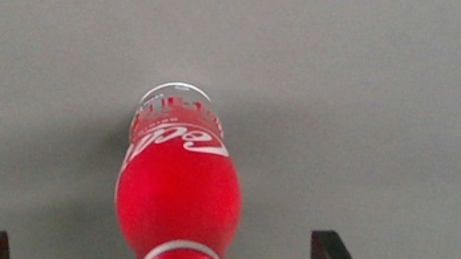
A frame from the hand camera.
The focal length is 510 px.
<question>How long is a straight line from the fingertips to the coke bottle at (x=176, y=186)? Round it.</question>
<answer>Roughly 2 cm.</answer>
